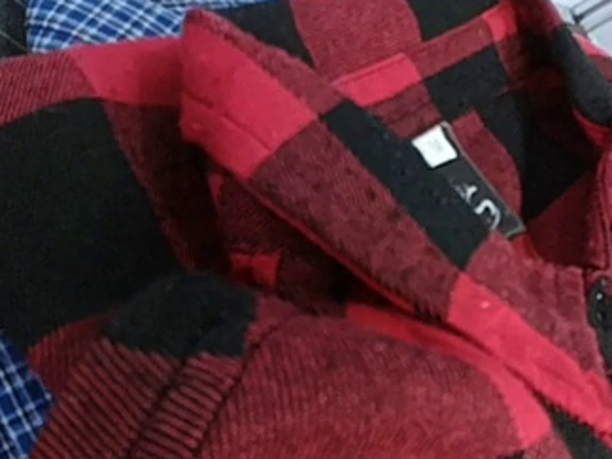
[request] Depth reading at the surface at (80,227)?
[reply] 4.3 inches.
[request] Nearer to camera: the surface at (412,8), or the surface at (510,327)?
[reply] The surface at (510,327).
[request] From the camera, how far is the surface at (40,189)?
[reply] 4.3 inches.
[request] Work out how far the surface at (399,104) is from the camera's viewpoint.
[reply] 6.5 inches.
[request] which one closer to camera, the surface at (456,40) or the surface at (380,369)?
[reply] The surface at (380,369).
